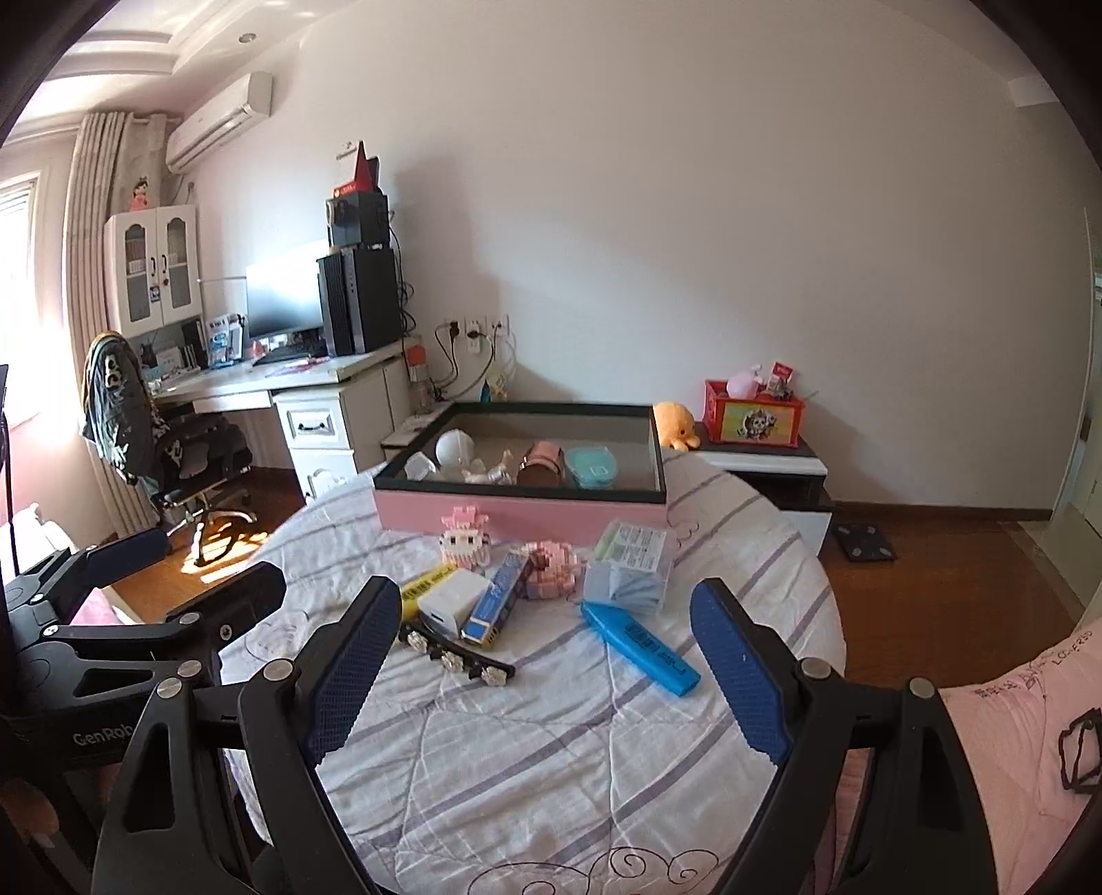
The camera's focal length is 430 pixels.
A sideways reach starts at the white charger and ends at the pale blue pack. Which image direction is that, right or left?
Right
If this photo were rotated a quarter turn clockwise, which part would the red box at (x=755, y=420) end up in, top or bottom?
Bottom
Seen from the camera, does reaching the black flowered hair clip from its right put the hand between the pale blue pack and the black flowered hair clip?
Yes
